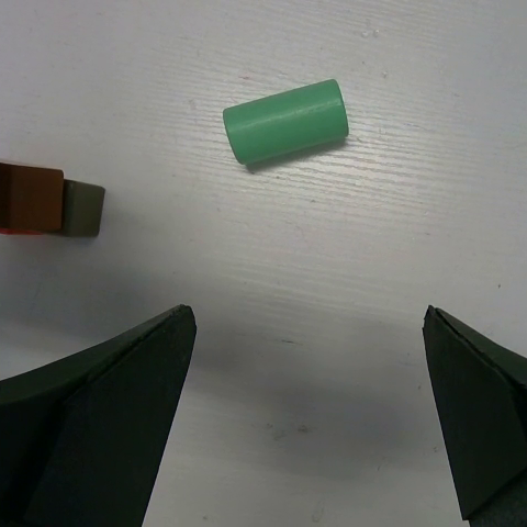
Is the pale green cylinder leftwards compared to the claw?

yes

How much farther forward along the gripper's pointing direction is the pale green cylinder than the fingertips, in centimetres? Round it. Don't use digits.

eleven centimetres

